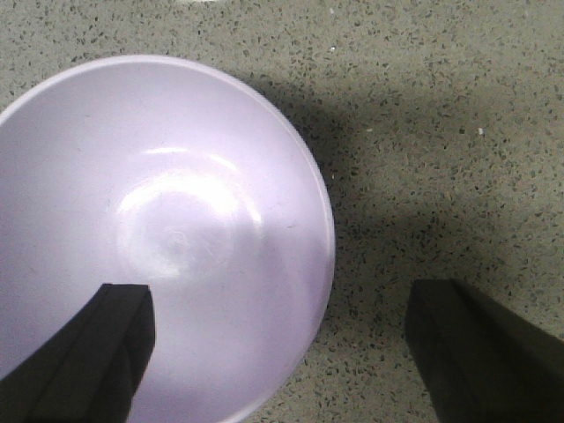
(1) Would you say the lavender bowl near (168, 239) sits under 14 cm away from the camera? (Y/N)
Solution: N.
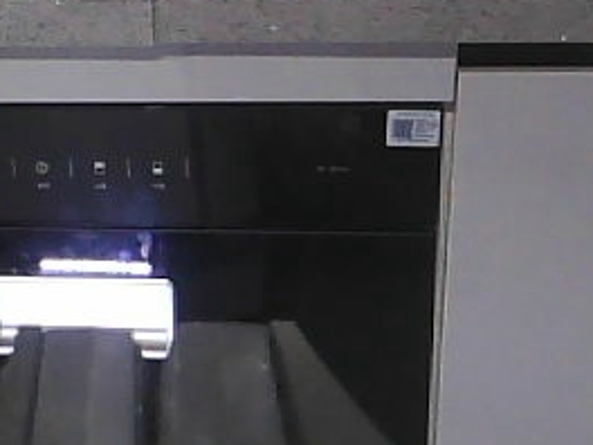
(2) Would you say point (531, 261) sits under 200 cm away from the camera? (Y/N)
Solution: Y.
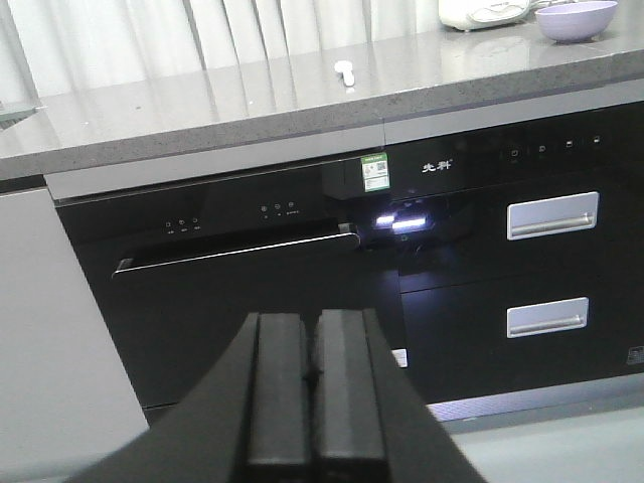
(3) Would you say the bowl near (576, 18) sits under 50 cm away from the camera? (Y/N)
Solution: N.
